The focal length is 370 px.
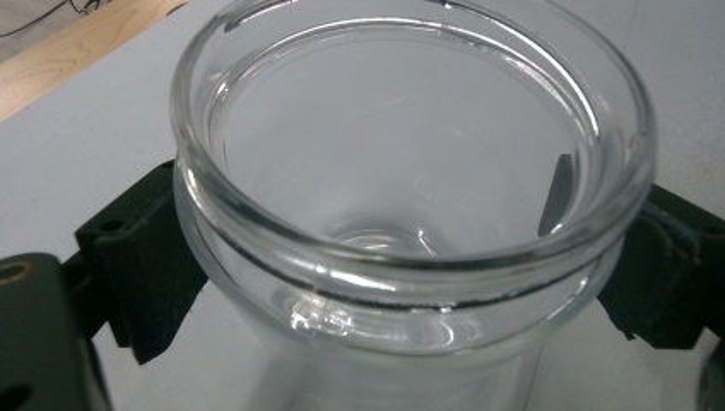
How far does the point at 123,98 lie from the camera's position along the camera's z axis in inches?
8.64

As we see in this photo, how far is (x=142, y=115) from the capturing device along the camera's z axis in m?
0.211

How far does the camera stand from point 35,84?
0.824 feet

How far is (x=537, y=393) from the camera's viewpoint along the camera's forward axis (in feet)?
0.420

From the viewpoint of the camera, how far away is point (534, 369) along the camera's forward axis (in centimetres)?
13.2

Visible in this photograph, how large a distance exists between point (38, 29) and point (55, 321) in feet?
5.447

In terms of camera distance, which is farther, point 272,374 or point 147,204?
point 272,374

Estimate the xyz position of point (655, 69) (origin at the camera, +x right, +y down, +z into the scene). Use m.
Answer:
(0.180, -0.084, 0.226)

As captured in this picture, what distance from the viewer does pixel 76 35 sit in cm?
28.6

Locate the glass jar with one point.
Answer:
(411, 196)

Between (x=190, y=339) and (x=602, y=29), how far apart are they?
1.008 ft

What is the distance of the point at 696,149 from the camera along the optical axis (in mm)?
189

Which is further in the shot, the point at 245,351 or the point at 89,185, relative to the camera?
the point at 89,185

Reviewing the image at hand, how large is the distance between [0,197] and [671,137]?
34.2 centimetres

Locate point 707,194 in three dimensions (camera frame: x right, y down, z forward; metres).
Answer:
(0.162, -0.005, 0.173)

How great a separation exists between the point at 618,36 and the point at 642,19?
0.107 ft

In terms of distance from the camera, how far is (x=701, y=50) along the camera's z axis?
23.6 centimetres

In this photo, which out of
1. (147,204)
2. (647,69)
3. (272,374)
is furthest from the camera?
(647,69)
